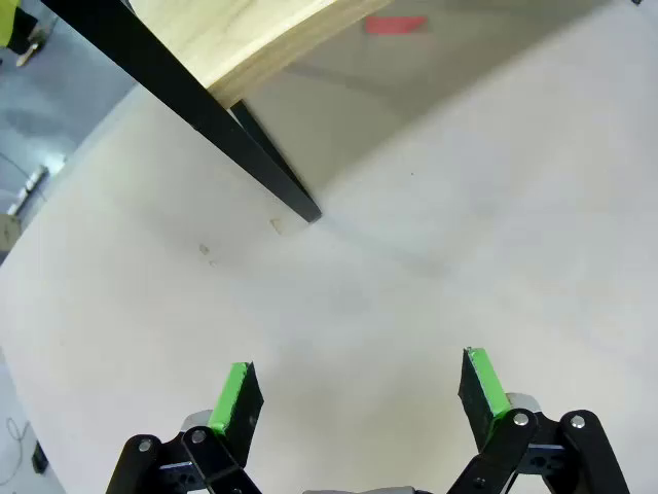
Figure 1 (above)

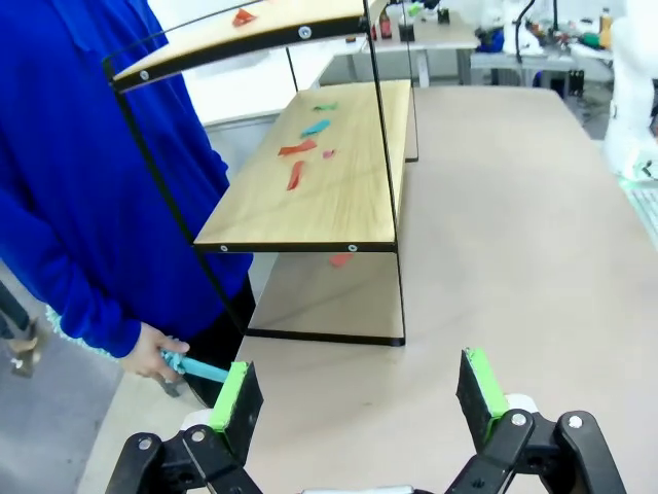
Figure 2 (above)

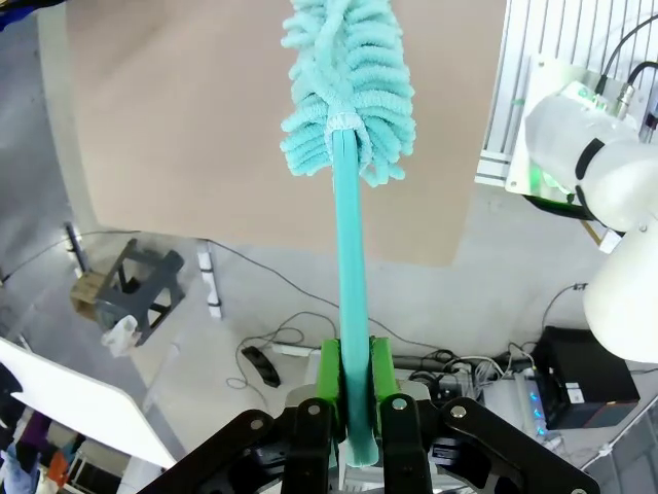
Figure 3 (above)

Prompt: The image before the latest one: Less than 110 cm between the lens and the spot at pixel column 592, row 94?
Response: no

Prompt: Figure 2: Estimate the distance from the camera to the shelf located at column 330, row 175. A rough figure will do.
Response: 39 cm

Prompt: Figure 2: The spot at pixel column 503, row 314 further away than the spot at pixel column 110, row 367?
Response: no

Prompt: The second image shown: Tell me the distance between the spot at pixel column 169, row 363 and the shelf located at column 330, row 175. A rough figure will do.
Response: 42 cm

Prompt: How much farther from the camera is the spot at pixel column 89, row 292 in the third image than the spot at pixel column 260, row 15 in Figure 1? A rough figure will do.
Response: 174 cm

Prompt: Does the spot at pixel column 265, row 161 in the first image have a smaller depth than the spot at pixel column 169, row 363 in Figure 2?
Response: yes

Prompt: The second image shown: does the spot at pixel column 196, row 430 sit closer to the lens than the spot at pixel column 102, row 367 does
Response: yes

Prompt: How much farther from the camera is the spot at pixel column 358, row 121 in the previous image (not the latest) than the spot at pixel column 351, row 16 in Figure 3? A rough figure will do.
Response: 32 cm

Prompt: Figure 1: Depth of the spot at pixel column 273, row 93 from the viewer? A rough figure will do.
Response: 27 cm

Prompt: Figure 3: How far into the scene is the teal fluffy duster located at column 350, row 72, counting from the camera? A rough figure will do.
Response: 16 cm

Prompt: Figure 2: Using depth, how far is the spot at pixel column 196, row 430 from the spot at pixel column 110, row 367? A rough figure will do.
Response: 177 cm

